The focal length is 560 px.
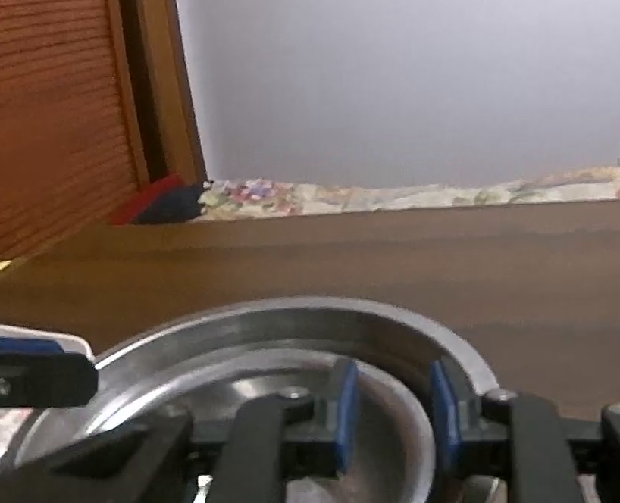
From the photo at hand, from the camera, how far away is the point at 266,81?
7.457ft

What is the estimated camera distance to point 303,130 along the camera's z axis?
2.30 metres

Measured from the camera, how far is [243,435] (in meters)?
0.09

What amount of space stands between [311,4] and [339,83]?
0.34 meters

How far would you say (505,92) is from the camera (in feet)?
6.33

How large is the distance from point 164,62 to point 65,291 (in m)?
1.97

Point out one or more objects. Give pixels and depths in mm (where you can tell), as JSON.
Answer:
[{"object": "small bowl", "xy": [256, 385]}, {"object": "large bowl", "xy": [317, 310], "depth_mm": 188}]

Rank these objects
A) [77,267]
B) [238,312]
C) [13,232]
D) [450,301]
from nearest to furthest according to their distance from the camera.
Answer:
[238,312] → [450,301] → [77,267] → [13,232]

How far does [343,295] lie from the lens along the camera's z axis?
36.9 centimetres

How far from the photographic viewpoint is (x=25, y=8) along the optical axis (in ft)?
3.36

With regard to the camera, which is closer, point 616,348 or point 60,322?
point 616,348

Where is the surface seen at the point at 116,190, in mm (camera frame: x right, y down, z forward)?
(-491, -149, 1348)

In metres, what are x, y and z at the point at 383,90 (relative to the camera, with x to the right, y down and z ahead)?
(0.277, -0.626, 2.102)

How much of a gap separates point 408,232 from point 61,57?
1045 millimetres

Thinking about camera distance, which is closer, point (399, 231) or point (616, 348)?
point (616, 348)

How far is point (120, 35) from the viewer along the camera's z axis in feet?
4.27

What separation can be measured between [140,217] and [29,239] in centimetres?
30.3

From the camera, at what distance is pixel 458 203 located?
4.277ft
